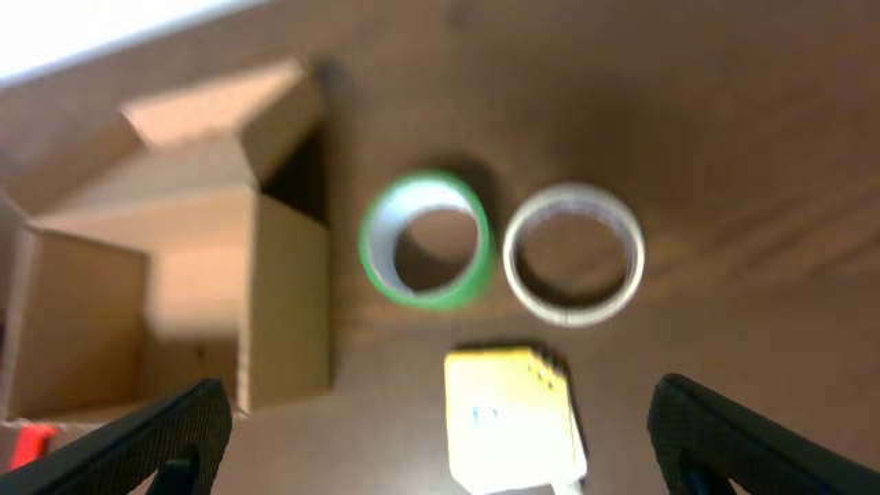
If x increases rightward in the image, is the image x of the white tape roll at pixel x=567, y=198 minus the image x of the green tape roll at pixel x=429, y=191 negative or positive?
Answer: positive
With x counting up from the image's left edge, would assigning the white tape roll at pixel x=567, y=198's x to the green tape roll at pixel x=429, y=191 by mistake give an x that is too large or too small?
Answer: too large
